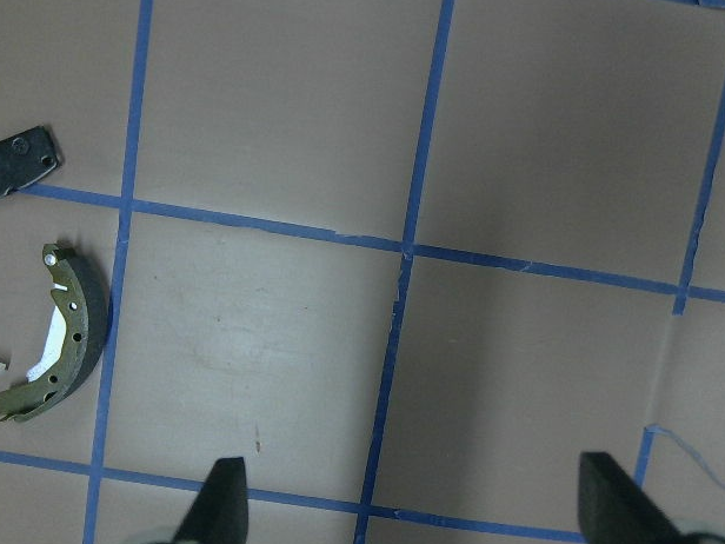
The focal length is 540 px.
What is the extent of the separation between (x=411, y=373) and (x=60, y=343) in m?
0.294

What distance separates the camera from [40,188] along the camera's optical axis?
453mm

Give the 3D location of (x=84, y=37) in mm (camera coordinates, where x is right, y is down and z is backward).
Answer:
(-225, -190, -440)

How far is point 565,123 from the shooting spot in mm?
451

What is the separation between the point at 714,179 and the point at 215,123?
1.390 feet

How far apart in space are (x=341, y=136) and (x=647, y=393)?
351 mm

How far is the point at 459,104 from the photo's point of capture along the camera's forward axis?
1.472ft

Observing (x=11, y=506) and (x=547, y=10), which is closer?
(x=547, y=10)

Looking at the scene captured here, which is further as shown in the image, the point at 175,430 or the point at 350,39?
the point at 175,430

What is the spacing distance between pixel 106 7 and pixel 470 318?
39.3cm

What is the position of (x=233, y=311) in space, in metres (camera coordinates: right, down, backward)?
(-0.110, 0.034, -0.468)

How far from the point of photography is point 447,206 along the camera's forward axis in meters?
0.459

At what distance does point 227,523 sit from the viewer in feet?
0.418

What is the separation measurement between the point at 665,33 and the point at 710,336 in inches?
10.30

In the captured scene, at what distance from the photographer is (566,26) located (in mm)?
442

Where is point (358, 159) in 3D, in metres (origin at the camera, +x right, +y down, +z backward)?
(-0.003, -0.094, -0.454)

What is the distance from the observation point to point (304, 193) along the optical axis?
45.7 centimetres

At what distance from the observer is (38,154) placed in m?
0.438

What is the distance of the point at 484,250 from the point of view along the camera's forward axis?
464mm

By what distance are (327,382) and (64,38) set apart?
357 mm

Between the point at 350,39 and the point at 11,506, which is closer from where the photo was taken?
the point at 350,39
